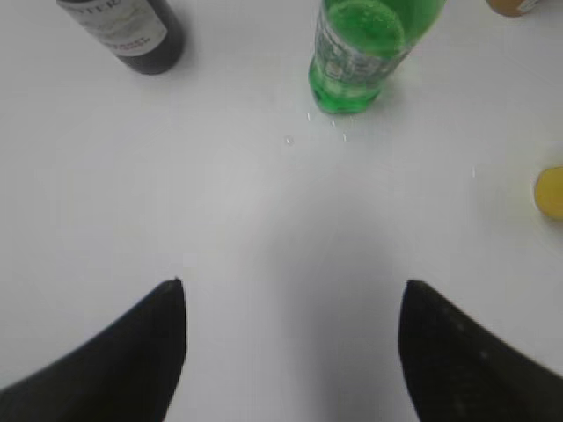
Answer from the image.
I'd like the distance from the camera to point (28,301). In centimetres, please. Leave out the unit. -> 38.0
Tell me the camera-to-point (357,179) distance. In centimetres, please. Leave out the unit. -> 37.4
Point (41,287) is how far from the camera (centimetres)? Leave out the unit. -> 38.0
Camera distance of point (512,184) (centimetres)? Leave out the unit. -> 36.9
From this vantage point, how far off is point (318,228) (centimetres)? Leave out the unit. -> 37.4
